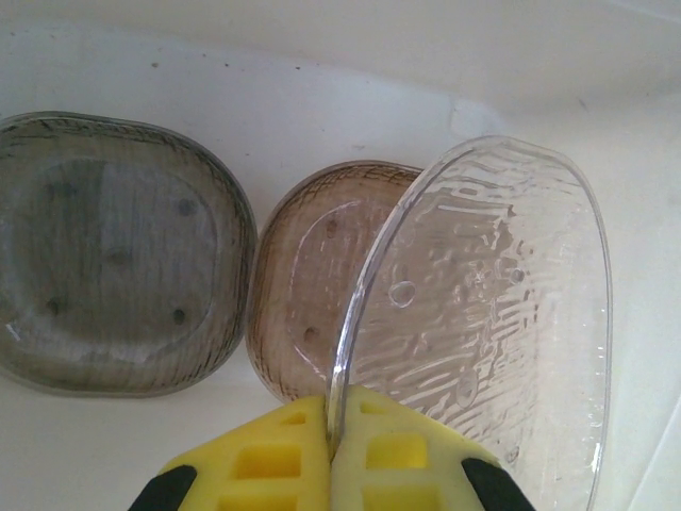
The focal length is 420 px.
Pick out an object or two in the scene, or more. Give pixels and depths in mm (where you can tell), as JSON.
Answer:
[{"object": "clear plate", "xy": [490, 309]}, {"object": "grey plate", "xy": [112, 250]}, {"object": "brown plate", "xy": [309, 278]}, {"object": "plastic bin", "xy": [319, 96], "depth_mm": 228}]

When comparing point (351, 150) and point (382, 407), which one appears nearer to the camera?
point (382, 407)

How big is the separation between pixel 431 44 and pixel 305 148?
8.9cm

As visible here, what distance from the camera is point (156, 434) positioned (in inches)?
10.56

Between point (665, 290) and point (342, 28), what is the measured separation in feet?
0.900

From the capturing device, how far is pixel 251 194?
0.778 ft

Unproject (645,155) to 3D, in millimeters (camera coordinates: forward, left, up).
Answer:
(259, -193, 63)

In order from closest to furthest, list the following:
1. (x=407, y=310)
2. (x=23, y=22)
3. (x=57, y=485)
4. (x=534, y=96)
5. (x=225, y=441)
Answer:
(x=225, y=441), (x=407, y=310), (x=23, y=22), (x=534, y=96), (x=57, y=485)

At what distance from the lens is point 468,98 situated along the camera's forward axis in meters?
0.237

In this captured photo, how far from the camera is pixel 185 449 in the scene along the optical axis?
0.273m

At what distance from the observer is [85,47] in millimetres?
209

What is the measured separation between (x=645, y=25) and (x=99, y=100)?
0.305 m

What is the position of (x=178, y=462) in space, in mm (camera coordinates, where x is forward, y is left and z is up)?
(63, 24, -31)

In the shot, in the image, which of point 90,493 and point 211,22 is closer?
point 211,22

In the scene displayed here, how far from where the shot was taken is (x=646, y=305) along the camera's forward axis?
284 millimetres

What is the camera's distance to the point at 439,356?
0.133 metres

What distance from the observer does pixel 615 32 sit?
0.236 m

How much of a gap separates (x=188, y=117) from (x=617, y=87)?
0.247m
